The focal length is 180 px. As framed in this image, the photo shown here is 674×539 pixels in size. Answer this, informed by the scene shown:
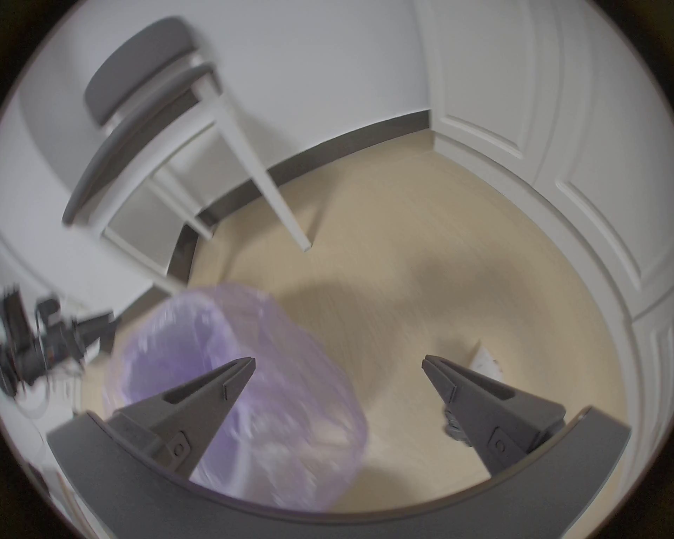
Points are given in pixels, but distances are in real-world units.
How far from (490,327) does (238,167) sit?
0.882 m

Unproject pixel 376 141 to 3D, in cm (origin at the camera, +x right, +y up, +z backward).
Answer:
(17.8, 56.3, -69.1)

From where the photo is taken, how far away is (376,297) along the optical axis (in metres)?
0.360

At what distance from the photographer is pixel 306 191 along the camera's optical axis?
625mm

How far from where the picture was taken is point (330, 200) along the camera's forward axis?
560 mm

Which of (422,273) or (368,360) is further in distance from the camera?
(422,273)

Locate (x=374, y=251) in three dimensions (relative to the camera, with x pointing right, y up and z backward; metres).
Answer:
(0.089, 0.042, -0.416)

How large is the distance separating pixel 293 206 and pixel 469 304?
1.890 feet

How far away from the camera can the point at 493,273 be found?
309 mm

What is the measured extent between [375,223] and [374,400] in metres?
0.397

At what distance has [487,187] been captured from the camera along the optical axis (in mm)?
423

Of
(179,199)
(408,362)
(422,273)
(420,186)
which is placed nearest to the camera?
(408,362)

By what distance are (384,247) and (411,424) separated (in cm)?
35.6

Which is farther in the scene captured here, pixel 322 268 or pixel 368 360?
pixel 322 268

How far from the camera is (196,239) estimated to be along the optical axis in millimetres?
700

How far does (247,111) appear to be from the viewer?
0.449 m

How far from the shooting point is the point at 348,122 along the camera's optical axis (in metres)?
0.594

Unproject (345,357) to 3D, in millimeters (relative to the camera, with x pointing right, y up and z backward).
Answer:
(17, -162, -316)

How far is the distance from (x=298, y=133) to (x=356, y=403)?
81.5cm

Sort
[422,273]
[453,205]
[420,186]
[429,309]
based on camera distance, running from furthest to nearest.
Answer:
[420,186]
[453,205]
[422,273]
[429,309]

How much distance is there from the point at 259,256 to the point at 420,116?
0.919m

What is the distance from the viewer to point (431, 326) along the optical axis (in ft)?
0.987

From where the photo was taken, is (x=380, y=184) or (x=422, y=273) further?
(x=380, y=184)
